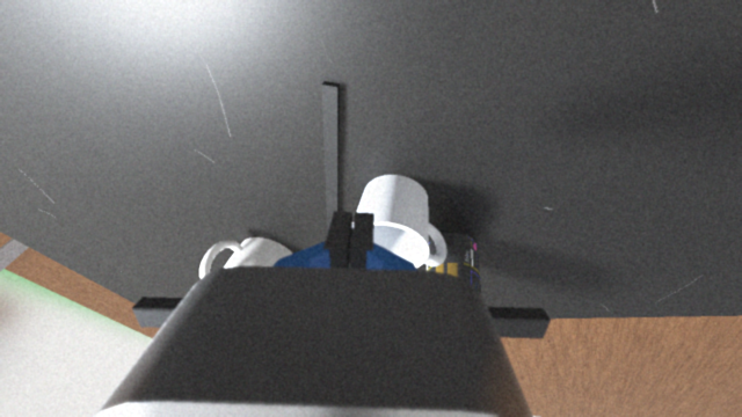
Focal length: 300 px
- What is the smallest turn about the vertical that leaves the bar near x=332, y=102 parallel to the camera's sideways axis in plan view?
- 85°
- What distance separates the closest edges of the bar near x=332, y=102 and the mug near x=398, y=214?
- 2.6 cm
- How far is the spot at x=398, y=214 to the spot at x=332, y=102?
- 10.1 cm
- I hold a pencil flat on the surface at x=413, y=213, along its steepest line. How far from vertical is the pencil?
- 3°
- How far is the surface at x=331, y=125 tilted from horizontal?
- 3°
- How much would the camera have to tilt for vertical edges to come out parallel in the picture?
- 42°
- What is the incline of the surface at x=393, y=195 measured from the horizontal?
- 87°
